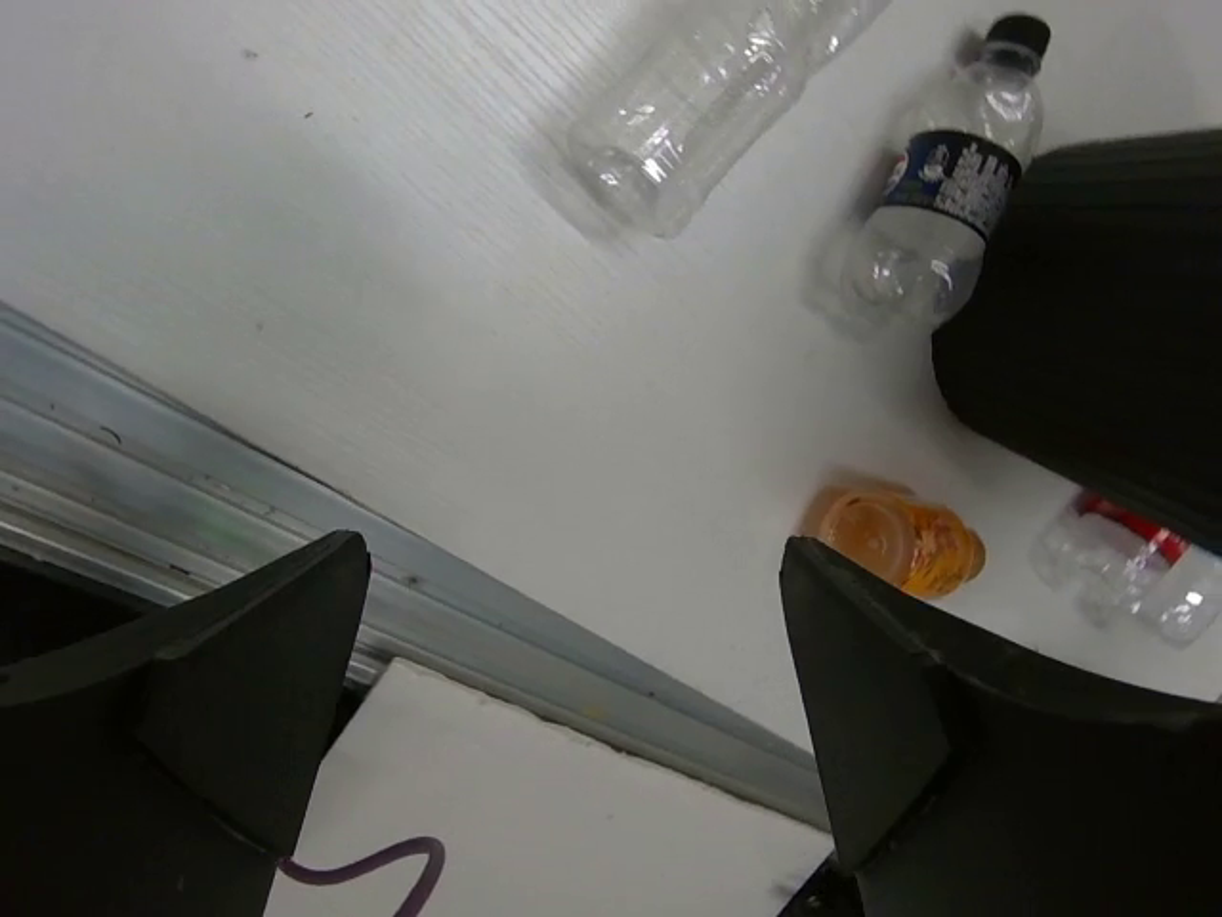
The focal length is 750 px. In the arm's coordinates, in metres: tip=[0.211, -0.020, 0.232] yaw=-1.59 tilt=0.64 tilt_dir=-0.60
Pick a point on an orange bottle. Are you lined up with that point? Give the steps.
Orange bottle: at (909, 543)
Going straight down, the gripper lands at: (406, 343)
Error right in the image ≈ 0.247 m
Error up in the image ≈ -0.113 m
Image right, in the arm's axes = (cos(yaw), sin(yaw)) = (cos(-1.59), sin(-1.59)) = (-0.019, -1.000)
Image up, in the arm's axes = (-sin(yaw), cos(yaw)) = (1.000, -0.019)
Move = error right * image right + error up * image up = 0.247 * (-0.019, -1.000) + (-0.113) * (1.000, -0.019) = (-0.118, -0.245) m
New position = tip + move = (0.211, -0.020) + (-0.118, -0.245) = (0.093, -0.265) m
Length of the move = sqrt((-0.118)^2 + (-0.245)^2) = 0.272 m
Lined up (within 0.02 m)? 0.272 >= 0.02, so no
